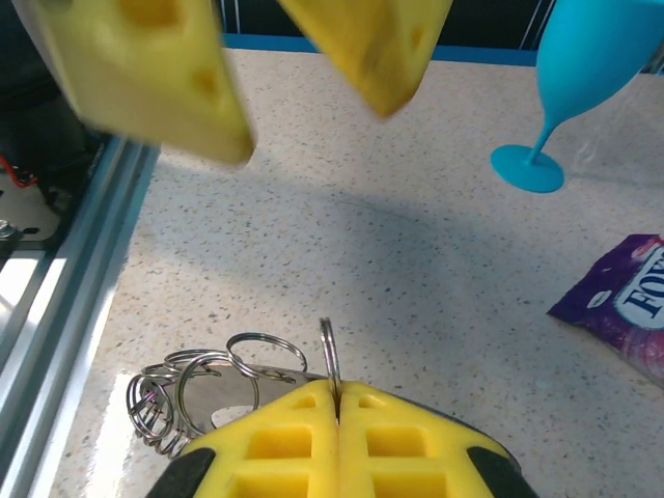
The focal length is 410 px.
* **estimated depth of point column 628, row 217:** 38 cm
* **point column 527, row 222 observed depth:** 36 cm
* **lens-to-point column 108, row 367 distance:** 24 cm
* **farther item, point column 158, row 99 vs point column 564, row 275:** point column 564, row 275
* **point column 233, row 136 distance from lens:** 7 cm
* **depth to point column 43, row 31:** 6 cm
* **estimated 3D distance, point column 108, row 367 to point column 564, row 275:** 34 cm
